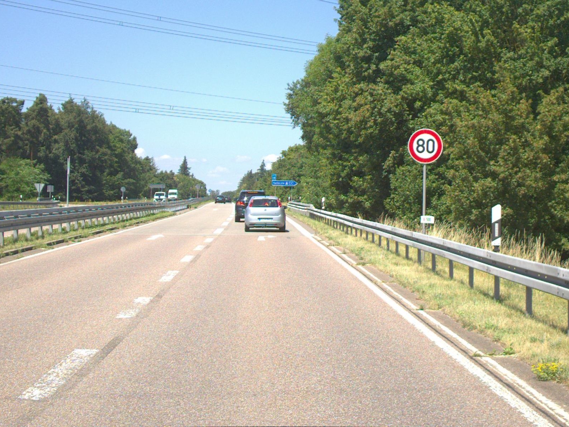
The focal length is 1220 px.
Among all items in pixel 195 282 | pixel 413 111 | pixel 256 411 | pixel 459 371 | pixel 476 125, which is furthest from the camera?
pixel 413 111

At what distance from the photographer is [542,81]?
41401 millimetres

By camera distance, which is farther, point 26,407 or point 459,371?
point 459,371

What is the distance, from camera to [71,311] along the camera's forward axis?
51.8ft

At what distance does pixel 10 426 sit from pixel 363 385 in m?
3.08

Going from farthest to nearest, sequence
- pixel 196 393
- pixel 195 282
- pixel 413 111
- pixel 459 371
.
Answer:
1. pixel 413 111
2. pixel 195 282
3. pixel 459 371
4. pixel 196 393

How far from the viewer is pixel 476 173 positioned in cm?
3577

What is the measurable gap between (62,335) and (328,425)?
221 inches

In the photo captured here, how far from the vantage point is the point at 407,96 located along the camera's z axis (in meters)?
48.5

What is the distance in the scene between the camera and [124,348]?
12.0m

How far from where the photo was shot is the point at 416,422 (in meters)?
8.28

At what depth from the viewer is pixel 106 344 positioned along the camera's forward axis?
1238cm

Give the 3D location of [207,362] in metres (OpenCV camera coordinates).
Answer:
(-0.70, 1.35, 11.14)

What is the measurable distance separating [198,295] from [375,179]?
36.1 metres

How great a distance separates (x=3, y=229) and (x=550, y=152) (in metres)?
16.1

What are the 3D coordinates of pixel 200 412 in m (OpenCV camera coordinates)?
(-0.59, 1.39, 8.52)

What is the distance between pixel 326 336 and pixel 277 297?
193 inches

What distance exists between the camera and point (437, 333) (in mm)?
13638

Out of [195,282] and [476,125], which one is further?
[476,125]

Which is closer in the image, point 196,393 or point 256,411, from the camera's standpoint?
point 256,411

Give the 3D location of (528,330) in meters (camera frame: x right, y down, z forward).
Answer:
(2.63, 1.25, 13.16)

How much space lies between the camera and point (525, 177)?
3529 centimetres

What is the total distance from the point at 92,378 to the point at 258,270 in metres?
14.4
